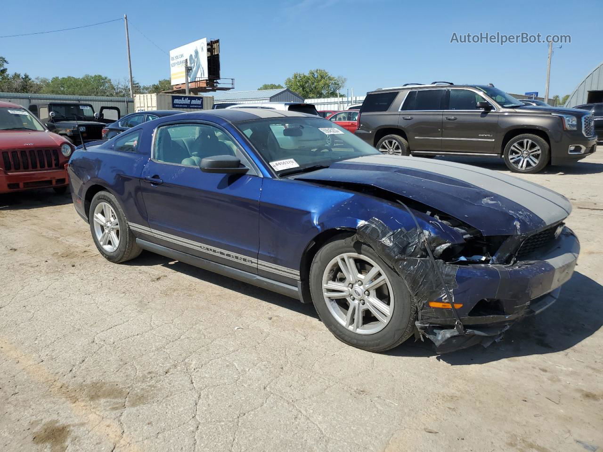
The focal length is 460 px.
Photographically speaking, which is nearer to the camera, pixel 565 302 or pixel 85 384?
pixel 85 384

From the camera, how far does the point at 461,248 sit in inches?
110

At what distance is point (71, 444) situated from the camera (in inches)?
89.4

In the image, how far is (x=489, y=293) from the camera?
263 centimetres

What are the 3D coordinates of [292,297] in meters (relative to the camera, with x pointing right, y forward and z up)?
(-0.07, 3.71, -0.58)

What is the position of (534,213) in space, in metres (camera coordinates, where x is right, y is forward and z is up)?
(1.52, 3.00, 0.08)

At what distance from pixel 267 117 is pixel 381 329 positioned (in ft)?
7.21

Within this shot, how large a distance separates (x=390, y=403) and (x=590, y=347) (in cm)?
156

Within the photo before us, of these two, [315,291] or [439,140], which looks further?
[439,140]

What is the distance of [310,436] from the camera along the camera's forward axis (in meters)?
2.30

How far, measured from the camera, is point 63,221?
6.90 meters

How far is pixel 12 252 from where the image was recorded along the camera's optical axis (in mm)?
5379

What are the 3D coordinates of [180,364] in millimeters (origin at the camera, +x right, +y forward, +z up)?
(-775, 2967, -890)

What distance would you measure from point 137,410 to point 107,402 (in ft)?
0.68

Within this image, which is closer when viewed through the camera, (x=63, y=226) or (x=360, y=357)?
(x=360, y=357)

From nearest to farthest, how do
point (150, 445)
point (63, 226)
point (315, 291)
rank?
point (150, 445) → point (315, 291) → point (63, 226)

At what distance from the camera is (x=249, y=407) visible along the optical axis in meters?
2.53

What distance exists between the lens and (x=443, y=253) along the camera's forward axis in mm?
2771

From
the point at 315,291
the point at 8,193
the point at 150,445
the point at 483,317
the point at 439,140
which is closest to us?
the point at 150,445

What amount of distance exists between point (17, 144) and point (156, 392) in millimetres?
6666

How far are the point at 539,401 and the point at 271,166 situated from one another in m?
2.34

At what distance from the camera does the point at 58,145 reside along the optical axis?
8109 millimetres

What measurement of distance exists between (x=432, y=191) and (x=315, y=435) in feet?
5.37
